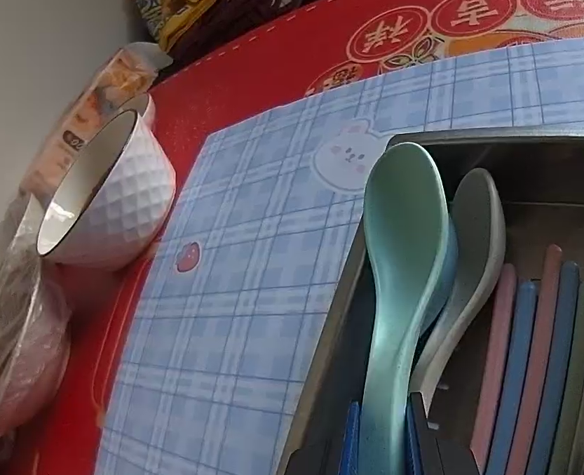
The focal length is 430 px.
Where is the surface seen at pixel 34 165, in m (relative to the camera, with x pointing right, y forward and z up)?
(-0.398, 0.574, 0.124)

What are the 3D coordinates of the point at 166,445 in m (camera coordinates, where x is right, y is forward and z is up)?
(-0.078, 0.226, -0.116)

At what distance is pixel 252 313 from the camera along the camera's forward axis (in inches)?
9.24

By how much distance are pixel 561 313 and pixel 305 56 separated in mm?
326

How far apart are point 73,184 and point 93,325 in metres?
0.148

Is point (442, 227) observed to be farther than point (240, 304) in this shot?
No

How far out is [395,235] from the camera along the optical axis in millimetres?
142

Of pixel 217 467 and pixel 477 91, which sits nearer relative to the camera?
pixel 217 467

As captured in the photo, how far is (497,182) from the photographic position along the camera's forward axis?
16.5cm

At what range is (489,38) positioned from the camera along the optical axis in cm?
24.9

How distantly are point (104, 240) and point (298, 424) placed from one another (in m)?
0.246

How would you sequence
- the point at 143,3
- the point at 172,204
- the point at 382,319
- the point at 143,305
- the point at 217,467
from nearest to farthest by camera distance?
the point at 382,319 → the point at 217,467 → the point at 143,305 → the point at 172,204 → the point at 143,3

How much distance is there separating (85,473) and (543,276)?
12.80 inches

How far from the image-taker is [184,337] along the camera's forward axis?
262 mm

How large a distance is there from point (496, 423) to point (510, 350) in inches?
1.07

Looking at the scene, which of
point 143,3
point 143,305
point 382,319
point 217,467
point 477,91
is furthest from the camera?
point 143,3

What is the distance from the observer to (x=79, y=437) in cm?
29.2

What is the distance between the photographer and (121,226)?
1.058ft

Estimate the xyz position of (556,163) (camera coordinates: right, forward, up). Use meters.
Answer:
(0.098, 0.141, 0.032)

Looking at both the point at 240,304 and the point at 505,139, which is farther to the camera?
the point at 240,304

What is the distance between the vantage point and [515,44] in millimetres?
233

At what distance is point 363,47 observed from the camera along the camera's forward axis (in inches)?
12.97

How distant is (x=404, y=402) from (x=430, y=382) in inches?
1.23
